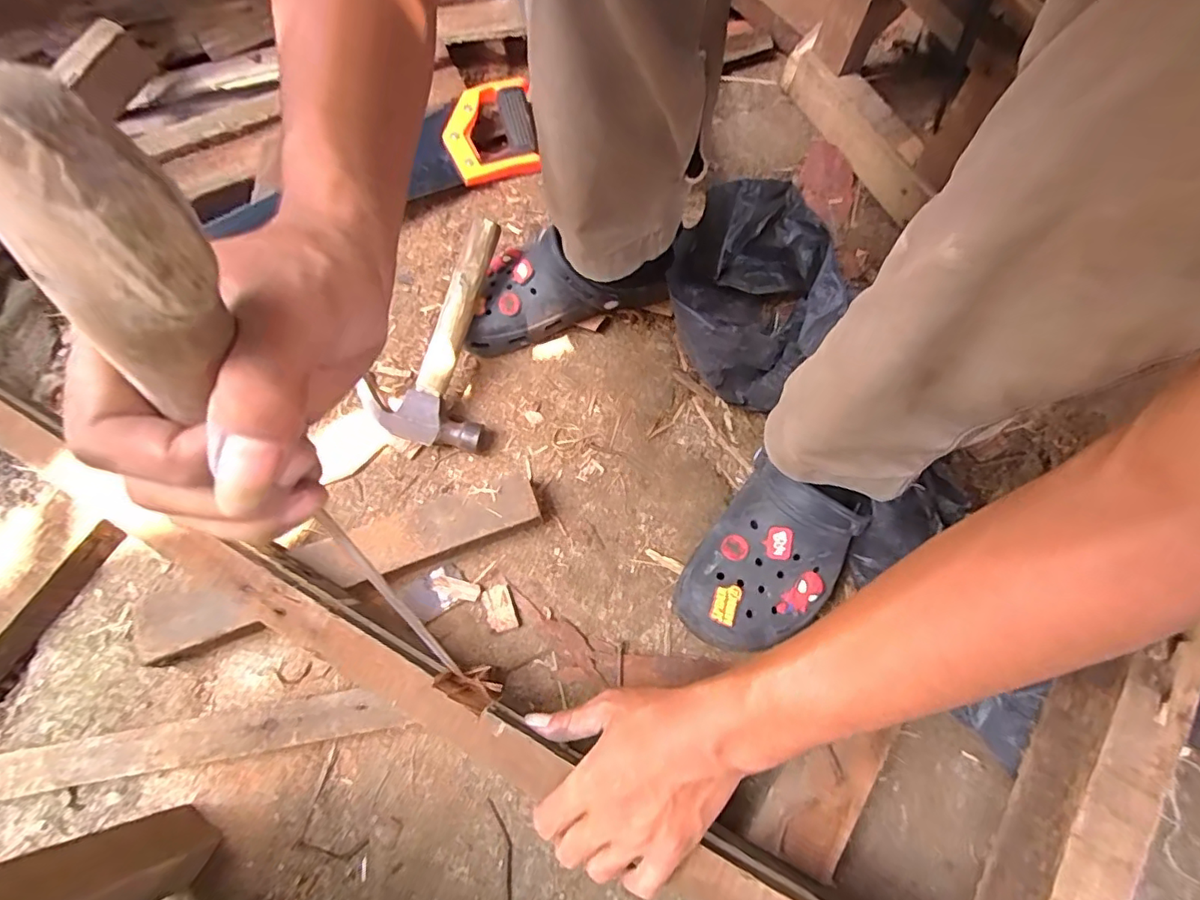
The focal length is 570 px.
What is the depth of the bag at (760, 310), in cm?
54.5
